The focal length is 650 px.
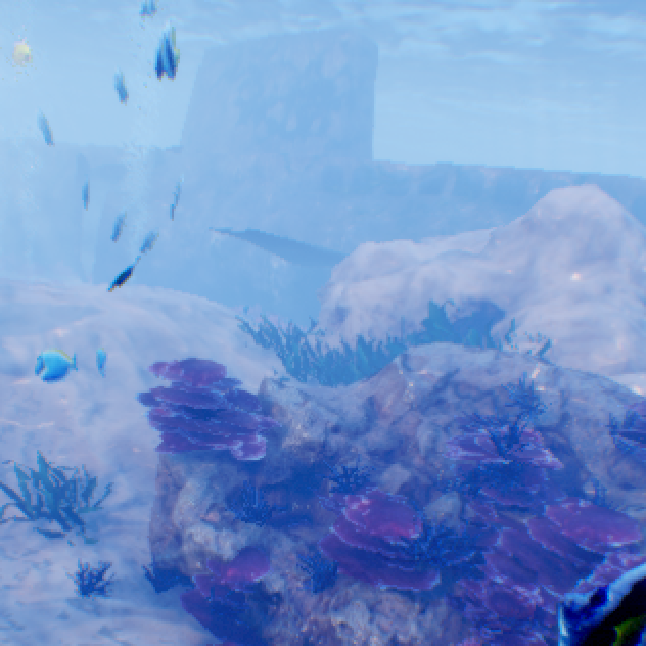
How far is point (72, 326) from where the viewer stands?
516 inches

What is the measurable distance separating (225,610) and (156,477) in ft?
12.6

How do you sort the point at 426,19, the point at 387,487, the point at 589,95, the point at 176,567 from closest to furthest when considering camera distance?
the point at 176,567, the point at 387,487, the point at 426,19, the point at 589,95

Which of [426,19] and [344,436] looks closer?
[344,436]

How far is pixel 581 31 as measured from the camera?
30.8 meters

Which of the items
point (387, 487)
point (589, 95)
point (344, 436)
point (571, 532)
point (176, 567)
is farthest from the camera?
point (589, 95)

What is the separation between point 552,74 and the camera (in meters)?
39.7

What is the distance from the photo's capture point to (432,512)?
22.6 ft

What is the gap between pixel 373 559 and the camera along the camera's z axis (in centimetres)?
693

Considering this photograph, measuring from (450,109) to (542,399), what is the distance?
169 ft

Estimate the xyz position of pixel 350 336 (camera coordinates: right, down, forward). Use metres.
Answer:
(0.57, 0.42, 14.96)

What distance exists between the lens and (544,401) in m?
9.42

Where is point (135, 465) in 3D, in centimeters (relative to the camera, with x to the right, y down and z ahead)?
(-323, 247, 1079)

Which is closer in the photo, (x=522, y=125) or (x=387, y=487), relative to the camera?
(x=387, y=487)

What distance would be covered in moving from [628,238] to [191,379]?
10.6m

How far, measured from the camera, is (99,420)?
11382 millimetres

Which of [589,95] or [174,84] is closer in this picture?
[589,95]

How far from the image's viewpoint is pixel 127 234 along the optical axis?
1106 inches

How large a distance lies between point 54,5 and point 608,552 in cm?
4108

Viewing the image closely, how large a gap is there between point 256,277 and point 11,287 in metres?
12.2

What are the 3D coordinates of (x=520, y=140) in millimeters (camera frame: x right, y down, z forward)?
(19423, -17315, 72088)

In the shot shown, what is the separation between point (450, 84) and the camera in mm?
46687

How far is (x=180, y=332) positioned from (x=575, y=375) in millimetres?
8154
